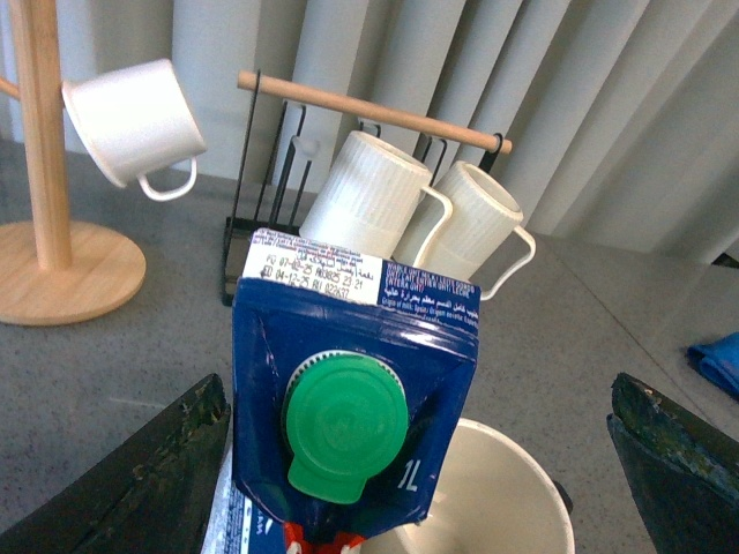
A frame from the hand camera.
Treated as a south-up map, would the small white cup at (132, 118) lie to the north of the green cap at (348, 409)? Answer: No
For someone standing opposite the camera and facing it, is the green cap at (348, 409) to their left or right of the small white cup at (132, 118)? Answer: Left
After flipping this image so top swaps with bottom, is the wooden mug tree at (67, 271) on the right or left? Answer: Left
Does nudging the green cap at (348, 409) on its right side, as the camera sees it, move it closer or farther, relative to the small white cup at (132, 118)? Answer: Closer
